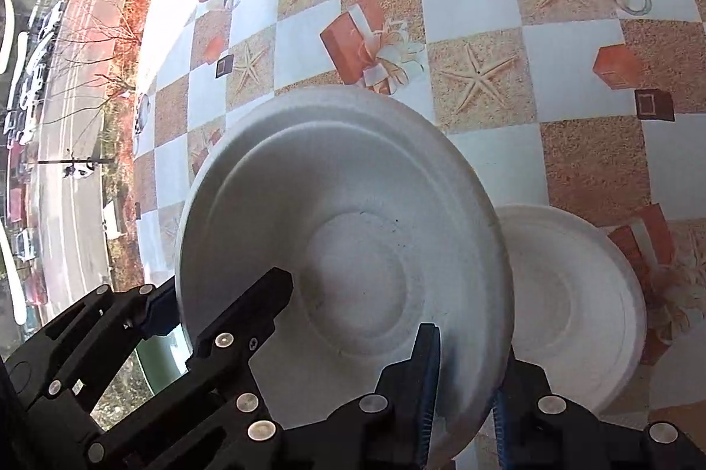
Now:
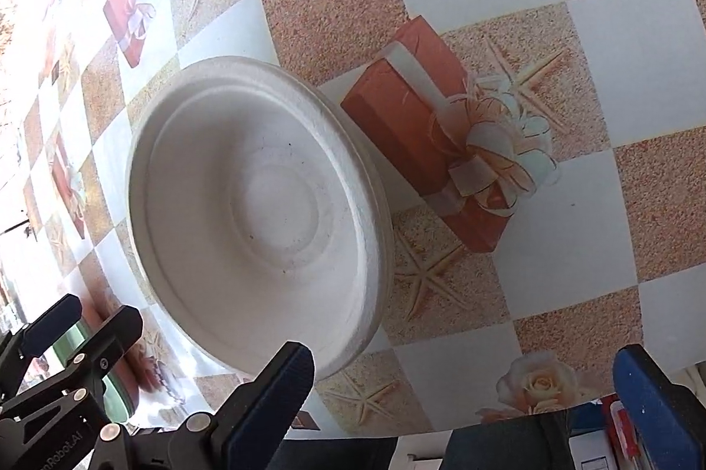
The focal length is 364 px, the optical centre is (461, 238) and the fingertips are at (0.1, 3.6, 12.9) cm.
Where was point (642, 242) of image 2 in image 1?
out of view
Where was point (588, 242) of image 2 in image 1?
out of view
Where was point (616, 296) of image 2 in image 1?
out of view
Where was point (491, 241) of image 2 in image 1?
[654, 358]
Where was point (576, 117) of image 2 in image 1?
out of view
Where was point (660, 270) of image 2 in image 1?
out of view
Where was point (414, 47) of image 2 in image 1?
[650, 225]
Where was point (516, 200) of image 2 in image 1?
[677, 336]
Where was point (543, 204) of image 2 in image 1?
[690, 340]
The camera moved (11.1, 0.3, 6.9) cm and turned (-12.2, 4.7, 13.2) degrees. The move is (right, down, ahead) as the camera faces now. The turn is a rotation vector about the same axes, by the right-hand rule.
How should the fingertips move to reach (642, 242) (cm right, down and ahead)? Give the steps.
Same point in image 1: out of view, so can't triangulate
Estimated depth: about 16.1 cm
Right of the camera: about 8.8 cm
Down from the camera: about 0.2 cm
Offset = (right, down, depth) - fingertips = (8.8, 0.2, 16.1) - (0.1, 3.6, 12.9) = (8.7, -3.4, 3.2) cm
Would the fingertips close on that exact spot? no
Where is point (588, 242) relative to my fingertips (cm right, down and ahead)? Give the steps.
Same point in image 1: out of view, so can't triangulate
Estimated depth: about 16.4 cm
Right of the camera: about 6.0 cm
Down from the camera: about 0.2 cm
Offset = (right, down, depth) - fingertips = (6.0, 0.2, 16.4) - (0.1, 3.6, 12.9) = (5.9, -3.4, 3.5) cm
Would the fingertips close on that exact spot? no
